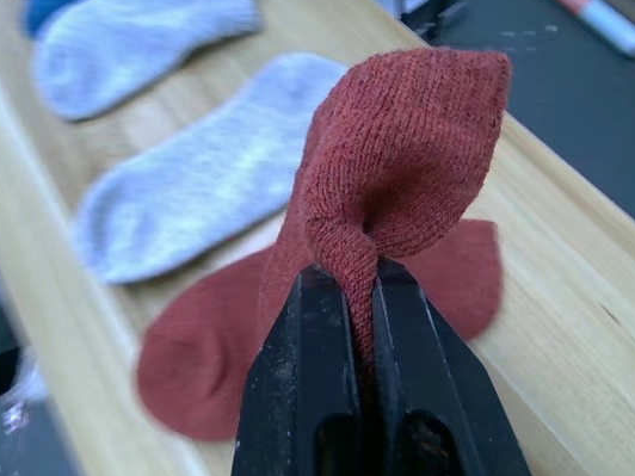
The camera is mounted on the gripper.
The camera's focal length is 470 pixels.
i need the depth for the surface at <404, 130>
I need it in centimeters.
9
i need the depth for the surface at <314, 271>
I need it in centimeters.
9
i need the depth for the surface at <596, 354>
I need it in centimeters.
22
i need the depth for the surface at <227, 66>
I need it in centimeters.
31
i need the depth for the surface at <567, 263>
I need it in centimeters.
24
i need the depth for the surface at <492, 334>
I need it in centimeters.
23
